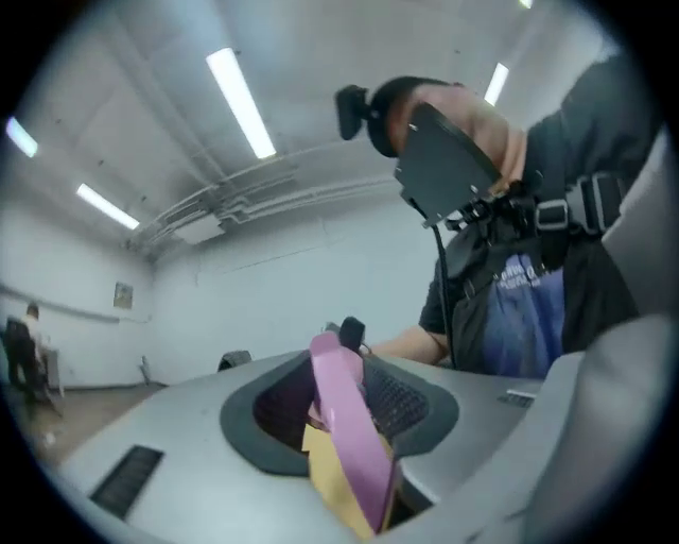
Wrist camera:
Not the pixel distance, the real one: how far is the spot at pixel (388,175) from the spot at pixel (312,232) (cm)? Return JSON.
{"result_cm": 188}
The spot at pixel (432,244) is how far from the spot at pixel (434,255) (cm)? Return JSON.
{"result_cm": 22}
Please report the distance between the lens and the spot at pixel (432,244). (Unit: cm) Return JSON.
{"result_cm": 284}
